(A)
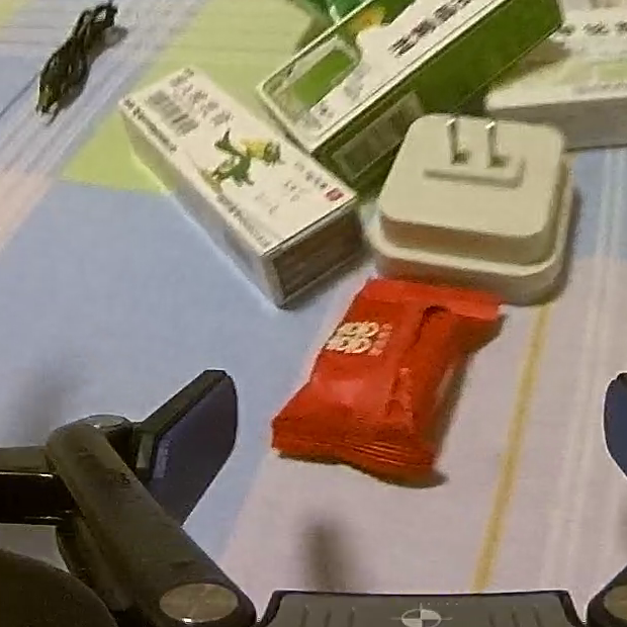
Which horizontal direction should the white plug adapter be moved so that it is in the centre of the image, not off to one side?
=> left
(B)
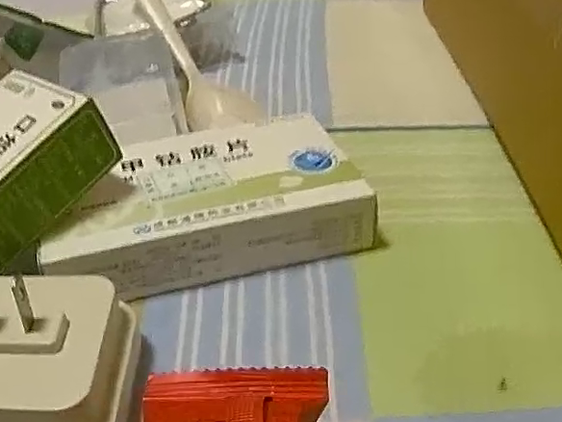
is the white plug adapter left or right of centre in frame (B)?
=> left
